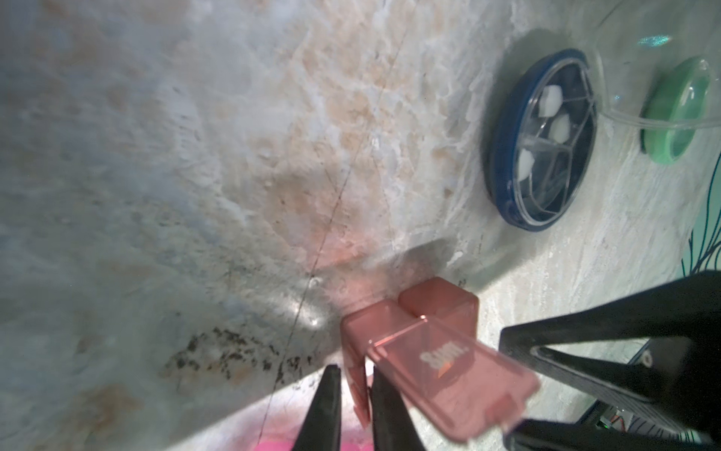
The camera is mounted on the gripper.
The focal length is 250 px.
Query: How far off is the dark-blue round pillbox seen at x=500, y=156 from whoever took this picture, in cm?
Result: 11.1cm.
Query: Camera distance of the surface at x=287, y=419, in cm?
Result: 10.2cm.
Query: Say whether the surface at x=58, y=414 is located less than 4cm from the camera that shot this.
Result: No.
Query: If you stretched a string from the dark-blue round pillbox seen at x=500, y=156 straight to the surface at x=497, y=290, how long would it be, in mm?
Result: 81mm.
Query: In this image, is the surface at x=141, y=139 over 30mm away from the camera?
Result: Yes.
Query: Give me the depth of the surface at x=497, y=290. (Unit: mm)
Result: 154mm.
